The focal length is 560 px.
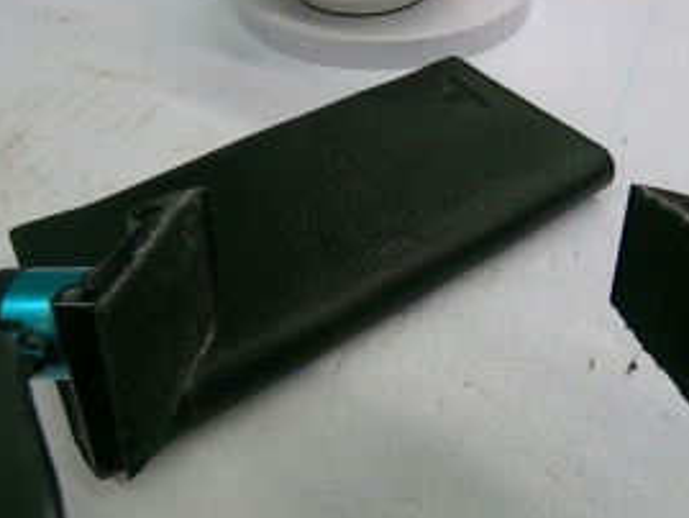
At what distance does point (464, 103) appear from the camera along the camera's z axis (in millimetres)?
218

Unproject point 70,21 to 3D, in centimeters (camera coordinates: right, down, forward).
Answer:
(-15.4, -13.4, 31.7)

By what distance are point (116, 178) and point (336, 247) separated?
108 millimetres

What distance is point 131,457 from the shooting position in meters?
0.08

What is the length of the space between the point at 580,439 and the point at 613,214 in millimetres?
92

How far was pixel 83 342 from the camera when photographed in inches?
2.94

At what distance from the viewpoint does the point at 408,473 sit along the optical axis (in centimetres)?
14.3

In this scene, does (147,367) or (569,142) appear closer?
(147,367)

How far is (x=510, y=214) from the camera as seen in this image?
17.9 centimetres

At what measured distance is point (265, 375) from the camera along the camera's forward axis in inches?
5.94

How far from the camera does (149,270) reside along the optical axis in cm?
8.7

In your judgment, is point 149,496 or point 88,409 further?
point 149,496

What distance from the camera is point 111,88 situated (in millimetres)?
269

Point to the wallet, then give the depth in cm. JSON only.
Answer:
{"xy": [341, 216], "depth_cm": 18.0}

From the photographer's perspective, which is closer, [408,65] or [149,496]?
[149,496]

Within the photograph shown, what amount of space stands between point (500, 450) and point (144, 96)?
0.721 feet

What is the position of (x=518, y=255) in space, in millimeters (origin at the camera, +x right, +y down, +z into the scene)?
(60, -1, 189)

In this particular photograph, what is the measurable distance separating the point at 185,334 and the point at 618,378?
12.3 centimetres
